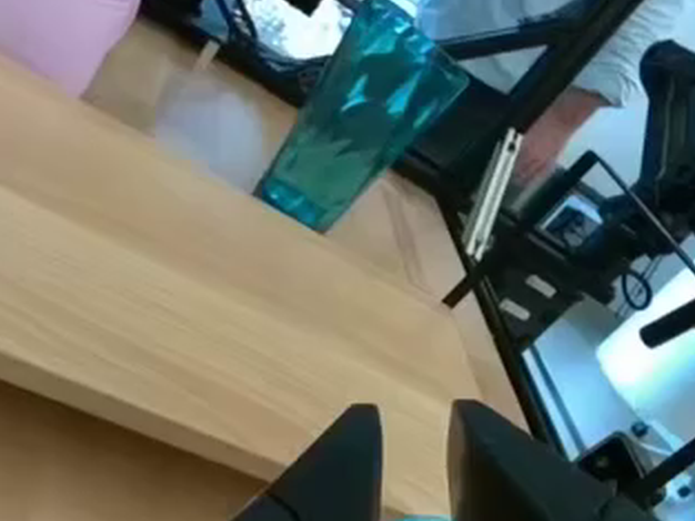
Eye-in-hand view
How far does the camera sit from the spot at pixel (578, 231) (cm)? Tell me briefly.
Roughly 94.5 centimetres from the viewpoint.

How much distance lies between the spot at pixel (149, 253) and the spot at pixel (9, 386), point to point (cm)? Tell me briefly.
Best guess: 7.9 centimetres.

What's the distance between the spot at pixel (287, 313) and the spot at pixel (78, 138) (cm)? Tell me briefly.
That's roughly 13.0 centimetres.

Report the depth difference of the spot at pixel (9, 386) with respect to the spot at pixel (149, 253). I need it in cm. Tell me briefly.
Around -4.4 centimetres, I think.

